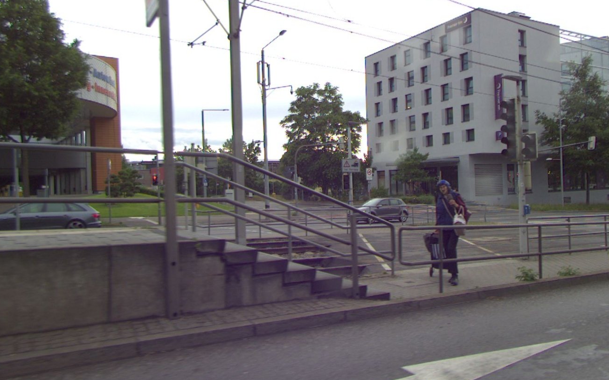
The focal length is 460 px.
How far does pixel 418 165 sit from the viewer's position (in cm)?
5949

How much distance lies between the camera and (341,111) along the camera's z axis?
179ft

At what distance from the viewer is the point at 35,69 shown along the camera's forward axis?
70.1 feet

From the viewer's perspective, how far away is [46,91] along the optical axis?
21.2 meters

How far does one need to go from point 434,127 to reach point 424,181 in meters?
7.00

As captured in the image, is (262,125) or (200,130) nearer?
(262,125)

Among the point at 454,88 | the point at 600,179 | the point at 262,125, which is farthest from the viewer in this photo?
the point at 600,179

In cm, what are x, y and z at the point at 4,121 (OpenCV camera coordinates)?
(-1507, -329, 2294)

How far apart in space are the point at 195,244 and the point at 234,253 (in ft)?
1.57

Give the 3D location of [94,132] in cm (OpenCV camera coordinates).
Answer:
(-2759, -737, 6014)

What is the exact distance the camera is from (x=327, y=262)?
10981 mm

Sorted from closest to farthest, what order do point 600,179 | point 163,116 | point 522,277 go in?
point 163,116, point 522,277, point 600,179

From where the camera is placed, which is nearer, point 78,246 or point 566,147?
point 78,246

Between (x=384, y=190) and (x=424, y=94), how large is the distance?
14.1 m

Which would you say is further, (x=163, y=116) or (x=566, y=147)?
(x=566, y=147)

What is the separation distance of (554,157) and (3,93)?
168ft

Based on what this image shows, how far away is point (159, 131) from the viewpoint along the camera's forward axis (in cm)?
461

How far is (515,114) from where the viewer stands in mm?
10708

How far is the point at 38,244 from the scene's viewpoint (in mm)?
4175

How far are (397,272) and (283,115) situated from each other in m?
48.7

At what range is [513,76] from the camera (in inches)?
418

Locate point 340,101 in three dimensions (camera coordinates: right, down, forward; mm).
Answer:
(4391, -10320, 55218)

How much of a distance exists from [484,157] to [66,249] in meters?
55.4
